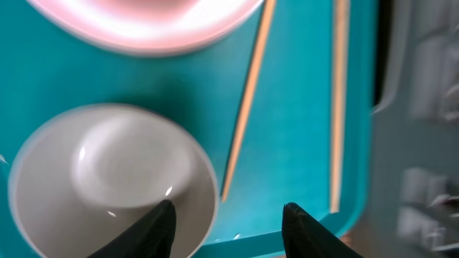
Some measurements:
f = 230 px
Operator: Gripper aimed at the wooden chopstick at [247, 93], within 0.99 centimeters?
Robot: No
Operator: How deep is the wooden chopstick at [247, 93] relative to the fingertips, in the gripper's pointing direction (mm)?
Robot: Projected onto the approach axis, the distance from the fingertips to the wooden chopstick at [247, 93] comes to 107 millimeters.
